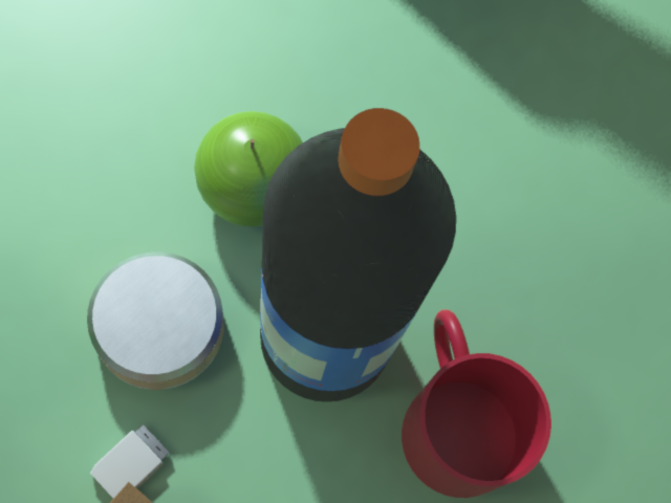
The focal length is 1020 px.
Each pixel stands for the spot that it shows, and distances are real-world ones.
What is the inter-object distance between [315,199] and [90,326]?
0.27m

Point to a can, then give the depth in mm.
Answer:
(156, 321), 640 mm

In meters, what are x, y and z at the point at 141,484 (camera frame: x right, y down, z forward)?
(-0.122, 0.146, 0.637)

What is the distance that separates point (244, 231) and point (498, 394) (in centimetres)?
20.3

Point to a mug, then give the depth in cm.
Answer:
(474, 419), 66.7 cm

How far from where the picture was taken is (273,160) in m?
0.64

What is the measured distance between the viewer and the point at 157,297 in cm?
64.5

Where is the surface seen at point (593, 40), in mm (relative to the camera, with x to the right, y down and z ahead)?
(195, -159, 769)

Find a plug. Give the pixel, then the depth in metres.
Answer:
(130, 461), 0.635 metres

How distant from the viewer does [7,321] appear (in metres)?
0.67

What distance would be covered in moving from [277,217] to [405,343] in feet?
0.85

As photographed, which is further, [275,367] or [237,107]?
[237,107]

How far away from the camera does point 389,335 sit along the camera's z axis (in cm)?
51.8

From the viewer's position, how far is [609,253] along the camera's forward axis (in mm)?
716

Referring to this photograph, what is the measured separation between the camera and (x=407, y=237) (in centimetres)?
42.5

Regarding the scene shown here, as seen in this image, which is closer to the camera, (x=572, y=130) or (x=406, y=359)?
(x=406, y=359)

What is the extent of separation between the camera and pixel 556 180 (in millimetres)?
730

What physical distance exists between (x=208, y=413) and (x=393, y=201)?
301 millimetres

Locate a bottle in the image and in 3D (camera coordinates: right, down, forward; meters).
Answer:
[349, 253], at (0.006, 0.001, 0.425)

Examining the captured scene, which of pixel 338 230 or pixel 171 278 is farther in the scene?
pixel 171 278

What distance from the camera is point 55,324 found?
67.0 cm
